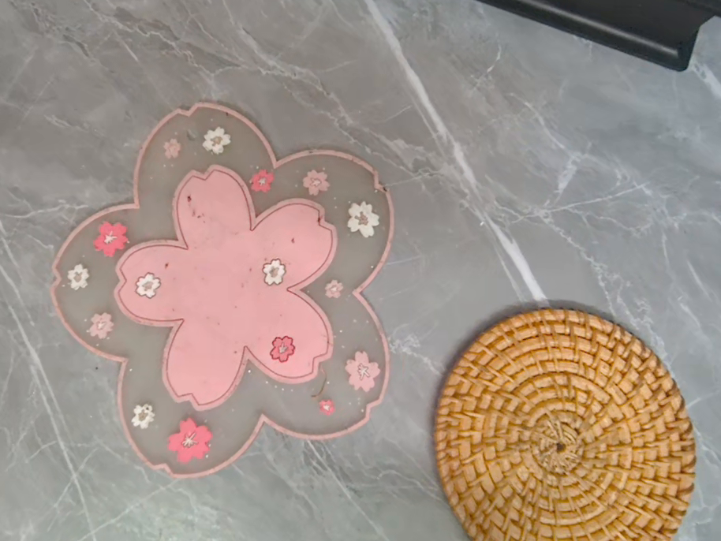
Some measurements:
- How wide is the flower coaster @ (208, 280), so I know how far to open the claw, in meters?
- 0.150 m
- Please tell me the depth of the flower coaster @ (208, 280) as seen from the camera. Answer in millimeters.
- 237 mm
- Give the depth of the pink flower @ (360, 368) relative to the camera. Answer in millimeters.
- 232 mm
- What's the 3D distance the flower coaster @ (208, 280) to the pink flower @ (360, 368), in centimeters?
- 7.7 cm
